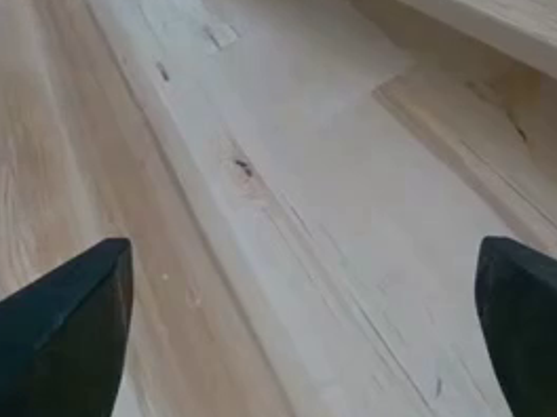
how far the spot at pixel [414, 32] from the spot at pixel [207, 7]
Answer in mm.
109

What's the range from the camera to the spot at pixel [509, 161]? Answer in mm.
214

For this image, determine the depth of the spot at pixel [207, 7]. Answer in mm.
323

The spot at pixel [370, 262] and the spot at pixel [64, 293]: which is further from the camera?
spot at pixel [370, 262]

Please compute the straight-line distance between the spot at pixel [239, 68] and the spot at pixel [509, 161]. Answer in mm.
122

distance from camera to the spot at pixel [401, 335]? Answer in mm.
192

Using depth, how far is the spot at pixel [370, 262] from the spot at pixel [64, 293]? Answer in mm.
138

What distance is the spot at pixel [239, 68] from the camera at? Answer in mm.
287

